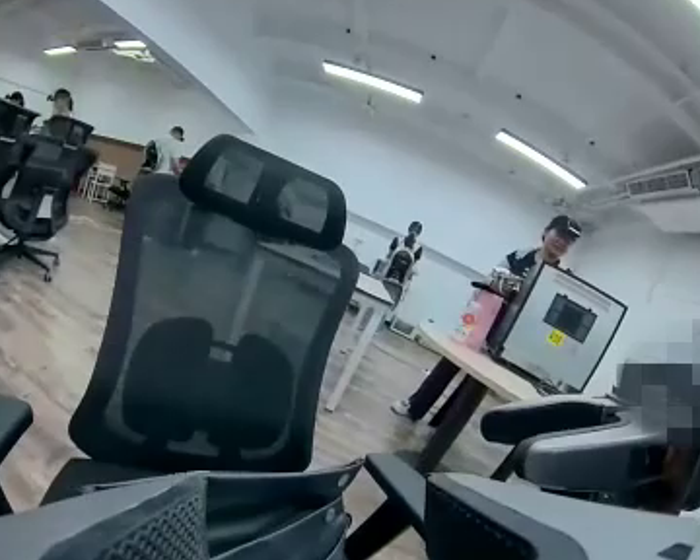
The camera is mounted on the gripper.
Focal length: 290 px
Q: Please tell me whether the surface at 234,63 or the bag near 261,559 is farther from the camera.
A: The surface at 234,63.
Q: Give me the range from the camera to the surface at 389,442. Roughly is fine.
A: Approx. 160 centimetres.
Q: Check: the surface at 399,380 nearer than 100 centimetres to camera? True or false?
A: False.
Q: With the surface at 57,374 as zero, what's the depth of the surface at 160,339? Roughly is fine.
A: Approx. -40 centimetres.
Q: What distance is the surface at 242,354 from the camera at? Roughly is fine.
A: Approx. 54 centimetres.
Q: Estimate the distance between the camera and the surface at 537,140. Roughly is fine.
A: Approx. 359 centimetres.
